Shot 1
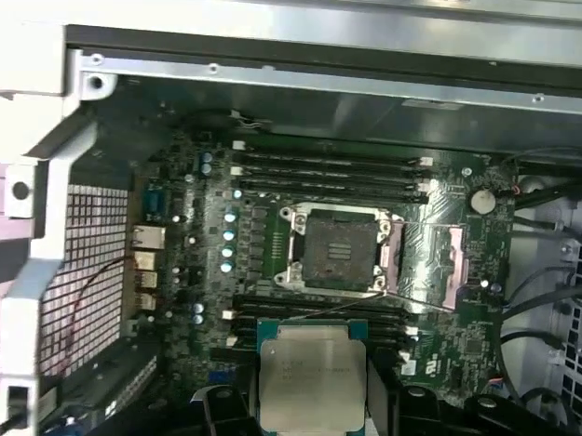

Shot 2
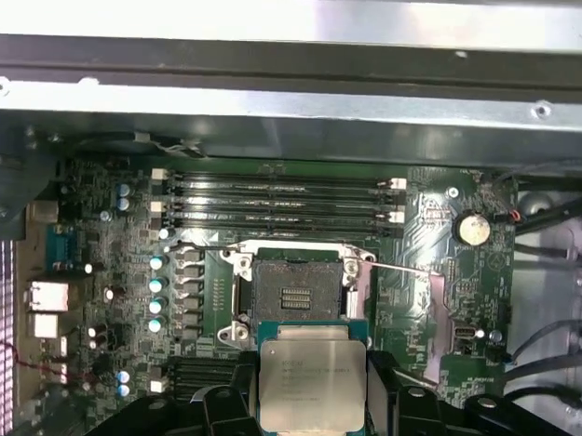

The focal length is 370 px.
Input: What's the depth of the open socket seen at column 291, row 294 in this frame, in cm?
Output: 24.3 cm.
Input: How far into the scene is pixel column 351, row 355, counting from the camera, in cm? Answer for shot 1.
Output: 14.9 cm.
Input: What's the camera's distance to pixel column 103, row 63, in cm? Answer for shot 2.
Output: 9.4 cm.
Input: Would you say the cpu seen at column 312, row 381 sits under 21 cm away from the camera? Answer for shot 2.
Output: Yes.
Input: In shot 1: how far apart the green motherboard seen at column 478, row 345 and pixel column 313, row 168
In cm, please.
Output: 20.6 cm.
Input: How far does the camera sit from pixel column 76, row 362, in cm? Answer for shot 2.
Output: 24.1 cm.
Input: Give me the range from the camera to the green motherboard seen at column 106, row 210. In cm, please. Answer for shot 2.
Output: 24.7 cm.
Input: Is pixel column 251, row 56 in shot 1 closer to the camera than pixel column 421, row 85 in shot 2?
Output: No.
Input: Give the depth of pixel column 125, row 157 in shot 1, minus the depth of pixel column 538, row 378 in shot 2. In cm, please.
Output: -3.5 cm.
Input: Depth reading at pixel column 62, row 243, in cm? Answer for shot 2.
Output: 24.0 cm.
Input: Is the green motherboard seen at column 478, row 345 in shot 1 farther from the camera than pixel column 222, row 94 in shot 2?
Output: Yes.
